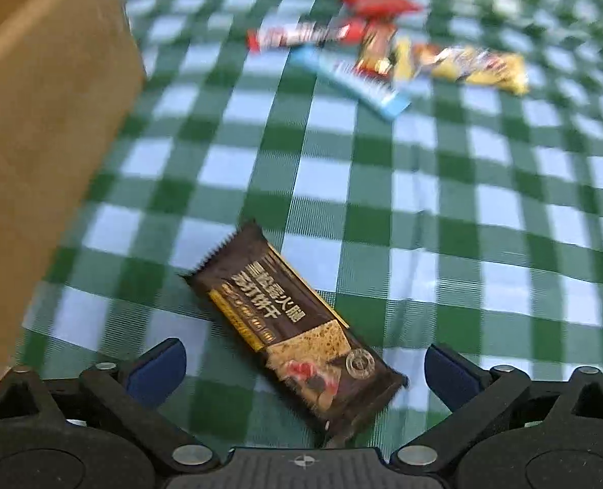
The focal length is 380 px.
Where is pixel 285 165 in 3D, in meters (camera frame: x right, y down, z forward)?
(-0.010, -0.050, 0.241)

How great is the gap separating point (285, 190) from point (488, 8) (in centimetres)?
36.5

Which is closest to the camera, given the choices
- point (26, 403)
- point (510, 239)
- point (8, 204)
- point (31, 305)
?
point (26, 403)

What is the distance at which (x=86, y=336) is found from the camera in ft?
0.598

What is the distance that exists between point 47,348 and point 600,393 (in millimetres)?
247

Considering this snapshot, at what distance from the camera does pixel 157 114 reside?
263 mm

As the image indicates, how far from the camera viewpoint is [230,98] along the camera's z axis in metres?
0.271

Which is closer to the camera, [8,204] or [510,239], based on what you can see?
[8,204]

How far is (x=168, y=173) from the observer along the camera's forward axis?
0.237 meters

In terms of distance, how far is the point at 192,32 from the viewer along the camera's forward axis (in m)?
0.312

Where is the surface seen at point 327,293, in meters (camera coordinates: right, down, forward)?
(0.014, 0.026, 0.200)

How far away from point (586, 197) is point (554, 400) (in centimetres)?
24.3

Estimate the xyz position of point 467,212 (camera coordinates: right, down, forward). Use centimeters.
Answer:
(10.6, -2.1, 22.8)

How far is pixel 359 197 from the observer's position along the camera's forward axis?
231mm

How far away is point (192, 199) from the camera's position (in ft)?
0.746

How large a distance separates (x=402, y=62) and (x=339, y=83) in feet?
0.208

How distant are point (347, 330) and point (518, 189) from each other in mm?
166

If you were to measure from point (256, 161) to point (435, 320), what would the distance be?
5.77 inches

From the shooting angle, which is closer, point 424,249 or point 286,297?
point 286,297

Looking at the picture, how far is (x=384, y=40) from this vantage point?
299 mm

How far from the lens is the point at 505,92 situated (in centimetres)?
28.6

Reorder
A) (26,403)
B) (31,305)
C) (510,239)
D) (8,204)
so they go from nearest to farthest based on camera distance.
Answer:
(26,403) → (8,204) → (31,305) → (510,239)

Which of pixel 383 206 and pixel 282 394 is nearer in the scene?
pixel 282 394
